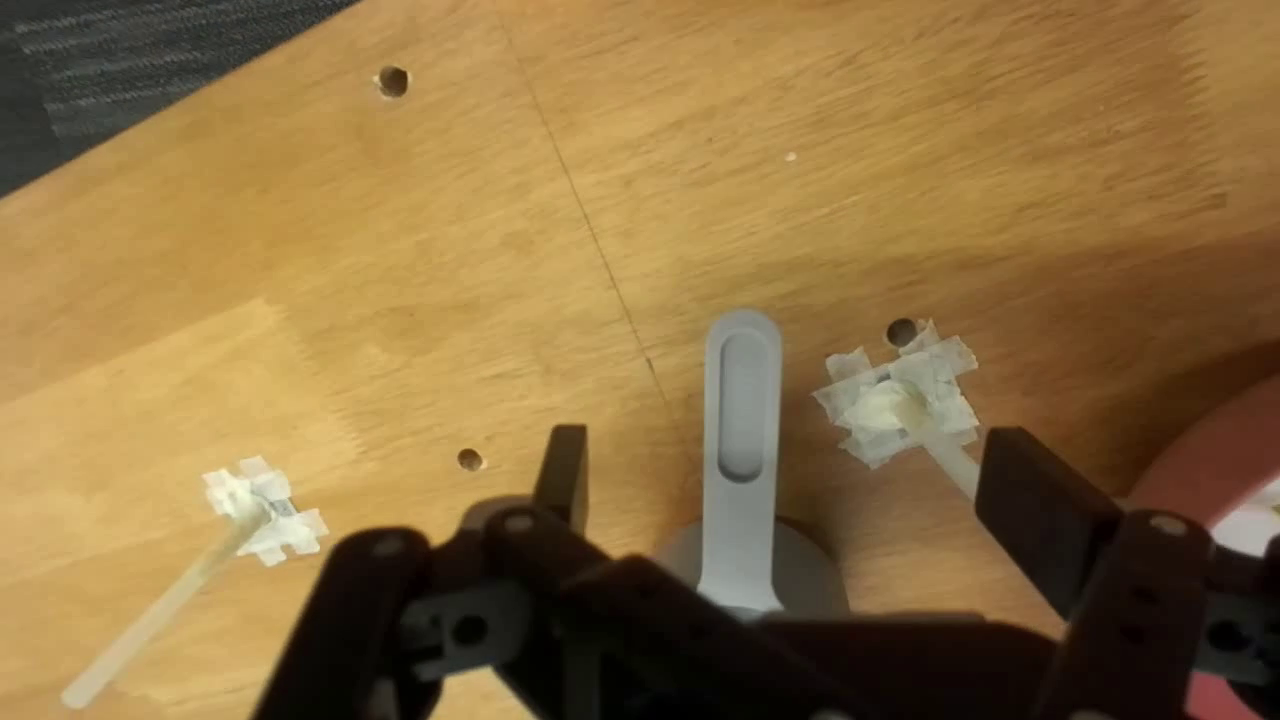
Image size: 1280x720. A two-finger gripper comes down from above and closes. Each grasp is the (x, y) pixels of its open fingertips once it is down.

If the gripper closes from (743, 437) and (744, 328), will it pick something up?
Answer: No

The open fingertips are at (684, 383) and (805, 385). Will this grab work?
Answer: Yes

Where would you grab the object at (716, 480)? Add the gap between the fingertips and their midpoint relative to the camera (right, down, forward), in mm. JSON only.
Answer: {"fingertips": [[672, 414], [816, 420]], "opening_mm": 39, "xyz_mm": [27, 15, 202]}

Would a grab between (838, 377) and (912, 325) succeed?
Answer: No

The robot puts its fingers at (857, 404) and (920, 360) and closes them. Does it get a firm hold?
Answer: No

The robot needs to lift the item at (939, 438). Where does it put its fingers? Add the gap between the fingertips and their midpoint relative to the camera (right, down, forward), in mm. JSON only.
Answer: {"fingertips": [[903, 469], [983, 419]], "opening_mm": 29, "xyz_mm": [95, 26, 235]}

